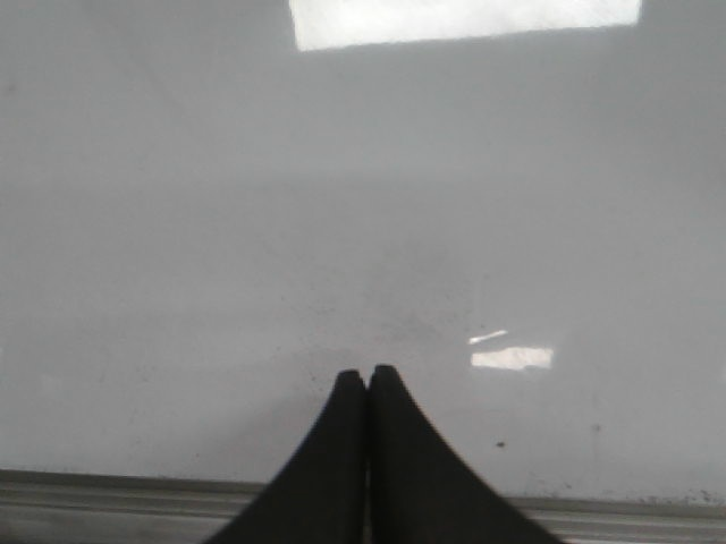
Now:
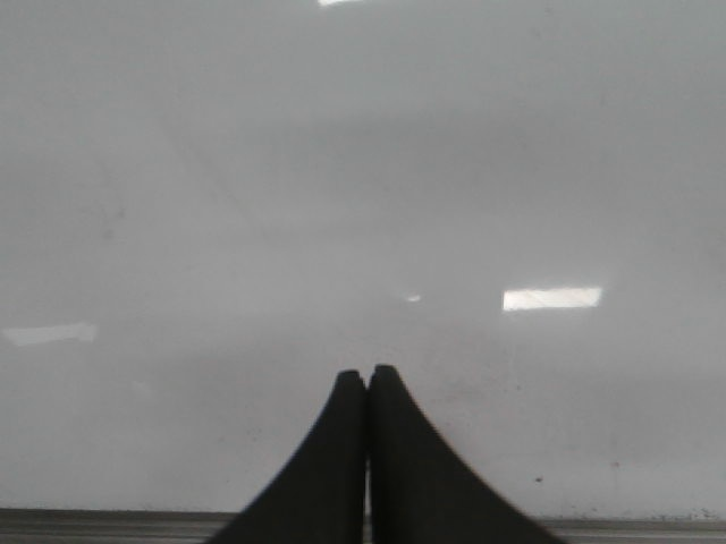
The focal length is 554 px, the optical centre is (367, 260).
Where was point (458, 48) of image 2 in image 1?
out of view
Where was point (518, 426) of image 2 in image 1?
[479, 377]
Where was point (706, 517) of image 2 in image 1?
[706, 501]
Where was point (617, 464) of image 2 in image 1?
[598, 430]
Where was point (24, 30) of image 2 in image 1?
out of view
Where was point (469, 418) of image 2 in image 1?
[418, 363]
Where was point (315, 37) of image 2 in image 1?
out of view
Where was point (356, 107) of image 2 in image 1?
out of view
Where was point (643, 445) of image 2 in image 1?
[632, 409]
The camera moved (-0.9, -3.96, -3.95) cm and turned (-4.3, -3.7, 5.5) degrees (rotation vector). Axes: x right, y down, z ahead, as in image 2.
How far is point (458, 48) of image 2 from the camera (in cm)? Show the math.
Same point in image 1: out of view, so can't triangulate
Depth by eye ~ 18.6 cm
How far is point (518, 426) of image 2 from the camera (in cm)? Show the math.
Same point in image 1: (479, 377)
Lens distortion: small
Without the rotation = (479, 377) rotated by (4.3, 3.7, -5.5) degrees = (524, 323)
Disparity in y = 323 - 426 = -103 px
Pixels from centre = 323 - 260 = 63 px
Depth = (focal length * move down - pixels from centre * move ahead) / disparity = (554 * (-3.96) - 63 * (-3.95)) / (-103) = (-2193.84 - (-248.85)) / (-103) = -1944.99 / (-103) = 18.9 cm
